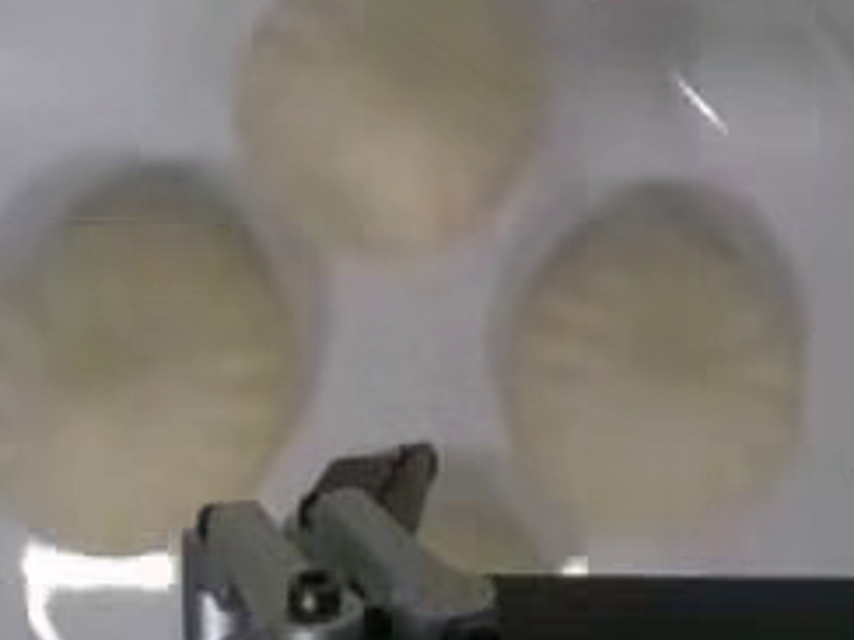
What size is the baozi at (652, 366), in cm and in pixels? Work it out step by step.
Physical span: about 9.7 cm
Edges: (652, 187), (652, 536)
Span in pixels = 536 - 187 = 349 px
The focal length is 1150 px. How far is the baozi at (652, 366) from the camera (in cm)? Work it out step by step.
Distance = focal length * physical span / span in pixels = 1150 * 9.7 / 349 = 32.0 cm
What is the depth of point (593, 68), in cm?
31.9
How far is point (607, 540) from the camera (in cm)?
31.6
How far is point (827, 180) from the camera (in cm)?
32.3
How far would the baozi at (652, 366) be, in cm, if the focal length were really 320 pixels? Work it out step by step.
Distance = focal length * physical span / span in pixels = 320 * 9.7 / 349 = 8.9 cm
